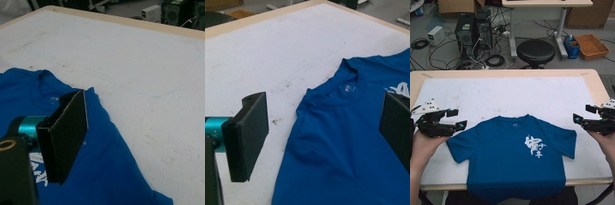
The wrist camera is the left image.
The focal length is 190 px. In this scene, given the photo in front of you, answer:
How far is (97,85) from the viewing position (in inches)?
12.93

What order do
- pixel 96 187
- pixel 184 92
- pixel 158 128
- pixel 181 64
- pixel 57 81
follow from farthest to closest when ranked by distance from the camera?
pixel 57 81, pixel 181 64, pixel 184 92, pixel 158 128, pixel 96 187

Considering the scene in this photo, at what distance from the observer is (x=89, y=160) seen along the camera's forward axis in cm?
22.0

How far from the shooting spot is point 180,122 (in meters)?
0.234

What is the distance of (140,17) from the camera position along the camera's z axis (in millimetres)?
2106

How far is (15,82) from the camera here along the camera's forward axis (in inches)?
14.99

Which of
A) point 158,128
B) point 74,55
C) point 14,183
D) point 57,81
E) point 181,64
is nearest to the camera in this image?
point 14,183

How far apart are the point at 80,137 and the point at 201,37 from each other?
386 mm

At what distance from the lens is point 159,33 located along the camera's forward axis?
417mm

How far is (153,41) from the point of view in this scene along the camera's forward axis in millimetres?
397

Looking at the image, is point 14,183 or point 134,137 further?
point 134,137

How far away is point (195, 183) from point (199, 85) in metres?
0.155

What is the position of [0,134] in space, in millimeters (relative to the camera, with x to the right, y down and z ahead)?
(-145, 46, 293)

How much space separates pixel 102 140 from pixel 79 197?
66 mm

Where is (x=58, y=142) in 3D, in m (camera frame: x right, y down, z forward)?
(-0.017, 0.016, 0.077)

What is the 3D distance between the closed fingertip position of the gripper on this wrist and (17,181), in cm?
7.6

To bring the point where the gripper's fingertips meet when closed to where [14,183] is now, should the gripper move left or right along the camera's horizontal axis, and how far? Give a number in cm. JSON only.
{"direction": "left", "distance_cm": 4.9}

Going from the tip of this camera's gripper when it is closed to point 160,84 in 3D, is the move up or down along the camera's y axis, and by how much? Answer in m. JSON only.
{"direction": "up", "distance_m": 0.037}

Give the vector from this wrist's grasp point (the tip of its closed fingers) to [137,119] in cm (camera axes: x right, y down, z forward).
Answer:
(2.2, 1.8, 14.5)

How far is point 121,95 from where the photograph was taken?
297 millimetres

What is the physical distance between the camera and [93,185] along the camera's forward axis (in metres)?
0.200

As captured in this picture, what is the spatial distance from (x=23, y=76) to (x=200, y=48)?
0.353 meters

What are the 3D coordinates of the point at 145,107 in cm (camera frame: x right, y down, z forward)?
(6.4, 0.7, 26.8)

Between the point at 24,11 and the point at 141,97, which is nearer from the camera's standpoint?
the point at 141,97

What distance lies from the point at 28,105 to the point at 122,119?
0.162 meters

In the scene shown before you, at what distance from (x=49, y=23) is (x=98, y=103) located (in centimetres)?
43.0

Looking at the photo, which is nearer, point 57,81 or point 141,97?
point 141,97
